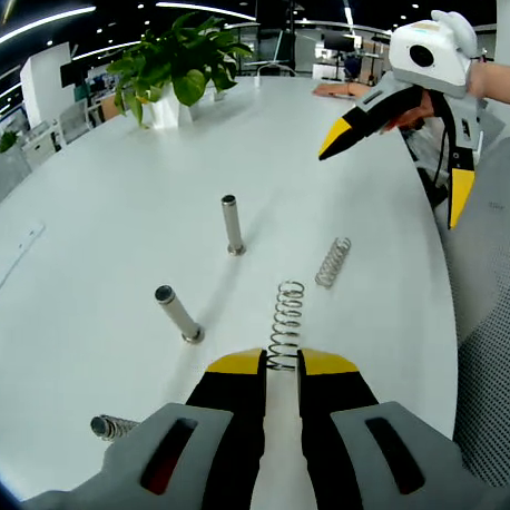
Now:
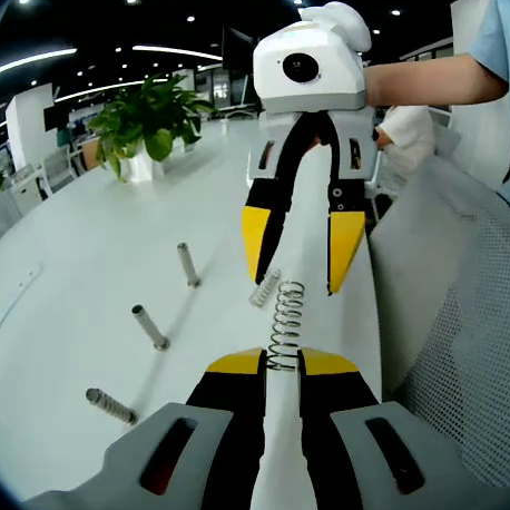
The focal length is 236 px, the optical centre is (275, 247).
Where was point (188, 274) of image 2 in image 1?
[231, 237]
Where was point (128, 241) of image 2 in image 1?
[149, 192]
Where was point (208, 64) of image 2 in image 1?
[237, 22]
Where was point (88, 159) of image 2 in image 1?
[107, 113]
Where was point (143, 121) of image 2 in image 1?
[171, 61]
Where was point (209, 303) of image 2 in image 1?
[259, 278]
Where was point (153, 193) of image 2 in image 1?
[180, 140]
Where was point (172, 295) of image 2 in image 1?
[206, 264]
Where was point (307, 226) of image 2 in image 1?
[369, 190]
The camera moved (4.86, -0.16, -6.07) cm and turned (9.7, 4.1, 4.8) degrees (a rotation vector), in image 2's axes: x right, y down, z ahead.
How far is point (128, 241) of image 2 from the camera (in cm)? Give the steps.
In image 1: (149, 192)
Lens distortion: too large to triangulate
Depth ~ 35.1 cm
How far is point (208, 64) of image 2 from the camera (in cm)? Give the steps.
In image 1: (237, 22)
Lens distortion: too large to triangulate
Depth ~ 450.3 cm
